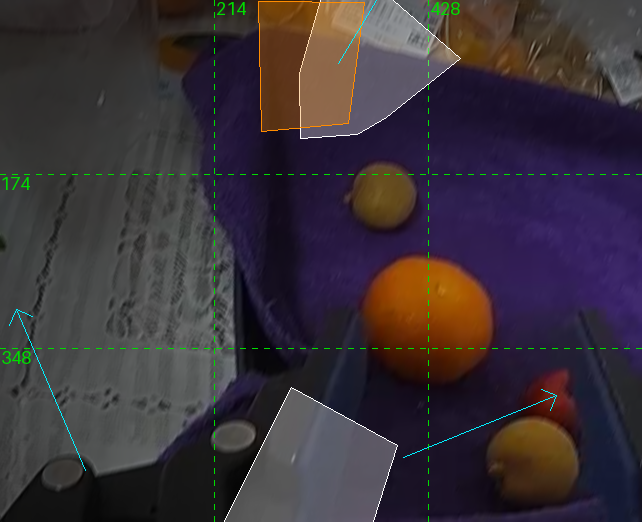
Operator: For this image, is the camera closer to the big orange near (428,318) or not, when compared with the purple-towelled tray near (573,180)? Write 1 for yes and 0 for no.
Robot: 1
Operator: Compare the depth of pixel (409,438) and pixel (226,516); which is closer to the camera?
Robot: pixel (226,516)
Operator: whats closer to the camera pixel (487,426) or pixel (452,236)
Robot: pixel (487,426)
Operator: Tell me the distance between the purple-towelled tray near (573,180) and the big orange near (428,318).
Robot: 0.157 m
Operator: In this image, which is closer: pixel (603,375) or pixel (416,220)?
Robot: pixel (603,375)
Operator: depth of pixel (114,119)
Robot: 0.236 m
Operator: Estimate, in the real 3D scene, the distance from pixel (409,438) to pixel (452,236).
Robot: 0.092 m
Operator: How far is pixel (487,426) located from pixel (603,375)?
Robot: 0.096 m
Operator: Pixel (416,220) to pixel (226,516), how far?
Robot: 0.177 m
